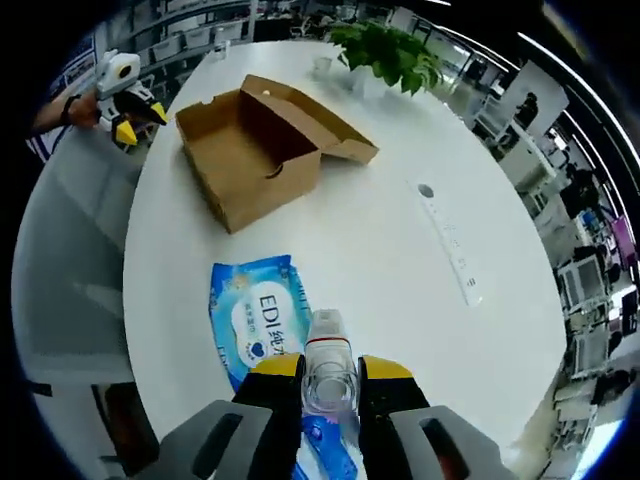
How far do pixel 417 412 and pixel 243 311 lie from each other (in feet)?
0.685

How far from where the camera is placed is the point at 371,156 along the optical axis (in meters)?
0.368

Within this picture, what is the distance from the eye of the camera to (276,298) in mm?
233

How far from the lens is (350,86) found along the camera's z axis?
56.0 cm

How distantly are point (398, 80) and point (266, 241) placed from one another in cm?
61.3

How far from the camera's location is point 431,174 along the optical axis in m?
0.444

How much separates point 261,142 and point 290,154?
0.326ft

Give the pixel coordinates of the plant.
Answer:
[390,50]

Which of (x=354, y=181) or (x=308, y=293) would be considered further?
(x=354, y=181)

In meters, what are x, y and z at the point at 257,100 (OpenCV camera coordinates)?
(-0.139, -0.302, 0.309)

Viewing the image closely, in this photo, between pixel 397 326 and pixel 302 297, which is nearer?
pixel 302 297

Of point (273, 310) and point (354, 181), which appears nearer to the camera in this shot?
point (273, 310)

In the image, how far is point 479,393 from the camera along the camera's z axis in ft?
0.858

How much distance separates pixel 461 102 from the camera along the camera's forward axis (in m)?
2.594

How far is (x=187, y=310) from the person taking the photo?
23.1cm

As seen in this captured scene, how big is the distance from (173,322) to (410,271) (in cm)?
36.3

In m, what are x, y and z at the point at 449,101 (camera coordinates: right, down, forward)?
(2.327, -3.026, 2.793)

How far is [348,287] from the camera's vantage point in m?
0.293

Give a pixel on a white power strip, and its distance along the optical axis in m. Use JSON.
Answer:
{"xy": [450, 245], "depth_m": 0.368}

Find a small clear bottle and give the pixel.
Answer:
(328, 350)

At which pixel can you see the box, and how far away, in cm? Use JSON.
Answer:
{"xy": [250, 150], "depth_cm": 35.3}
